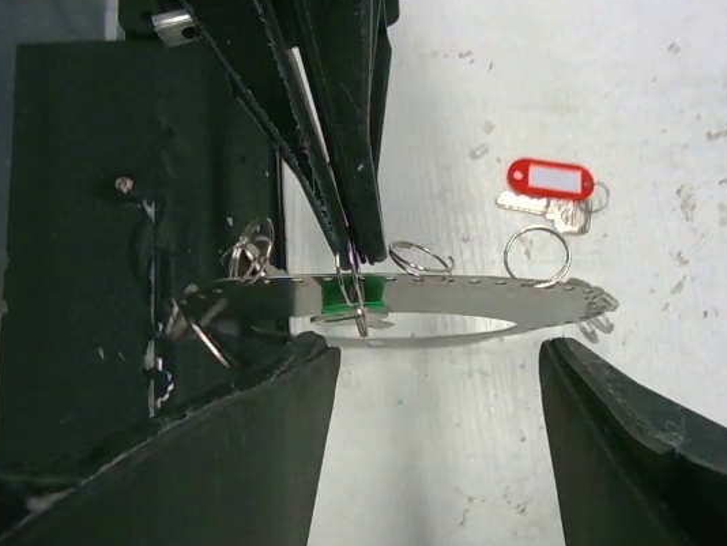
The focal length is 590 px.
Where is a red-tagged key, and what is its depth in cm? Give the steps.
Location: (538, 177)
Endpoints: (507, 173), (594, 185)
Apparent size = sqrt((594 - 507)^2 + (185 - 173)^2) = 88 px
True size: about 4.9 cm
Depth = focal length * true size / apparent size = 590 * 4.9 / 88 = 32.9 cm
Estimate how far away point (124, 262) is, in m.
0.298
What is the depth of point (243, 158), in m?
0.318
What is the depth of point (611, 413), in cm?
9.2
